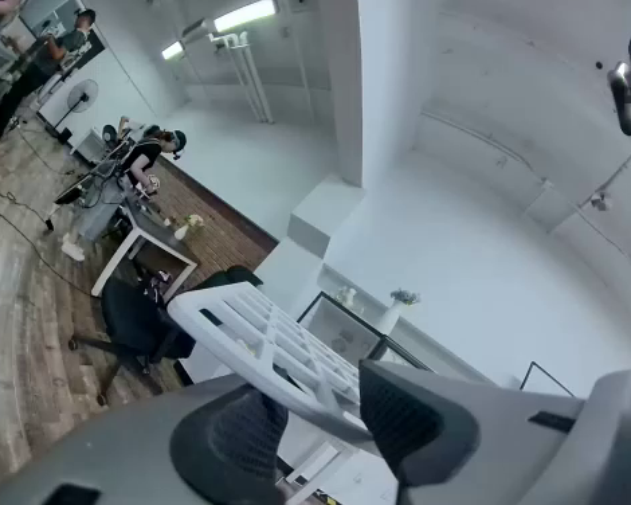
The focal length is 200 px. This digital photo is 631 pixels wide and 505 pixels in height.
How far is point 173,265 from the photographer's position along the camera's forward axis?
191.2 centimetres

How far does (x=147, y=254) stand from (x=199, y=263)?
0.880 meters

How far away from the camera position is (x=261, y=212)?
190.4 centimetres

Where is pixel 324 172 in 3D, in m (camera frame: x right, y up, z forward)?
(0.086, 0.816, 2.000)

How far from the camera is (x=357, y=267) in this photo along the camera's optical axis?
1.466 meters

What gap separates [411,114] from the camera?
4.875ft

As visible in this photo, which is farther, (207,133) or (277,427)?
(207,133)

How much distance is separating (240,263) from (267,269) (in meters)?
0.431

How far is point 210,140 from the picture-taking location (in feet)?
9.164

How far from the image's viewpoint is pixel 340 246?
1559mm

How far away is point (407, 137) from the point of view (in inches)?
67.00

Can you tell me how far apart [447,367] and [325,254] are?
3.914 feet

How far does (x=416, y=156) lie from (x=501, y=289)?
1509 mm

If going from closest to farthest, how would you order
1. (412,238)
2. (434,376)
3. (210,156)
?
(434,376) < (412,238) < (210,156)

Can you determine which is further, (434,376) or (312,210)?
(312,210)

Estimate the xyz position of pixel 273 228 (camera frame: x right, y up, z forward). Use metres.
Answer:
(-0.378, 0.212, 1.794)

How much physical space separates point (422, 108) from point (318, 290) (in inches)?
76.00

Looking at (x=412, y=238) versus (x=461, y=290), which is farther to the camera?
(x=412, y=238)

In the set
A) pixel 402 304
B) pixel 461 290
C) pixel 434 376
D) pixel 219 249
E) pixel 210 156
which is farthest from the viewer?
pixel 210 156

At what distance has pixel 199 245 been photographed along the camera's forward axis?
2.023m

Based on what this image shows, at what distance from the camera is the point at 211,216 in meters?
2.169

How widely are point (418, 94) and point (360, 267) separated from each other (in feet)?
5.065

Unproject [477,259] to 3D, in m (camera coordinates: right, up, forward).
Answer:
(1.265, -0.042, 1.330)
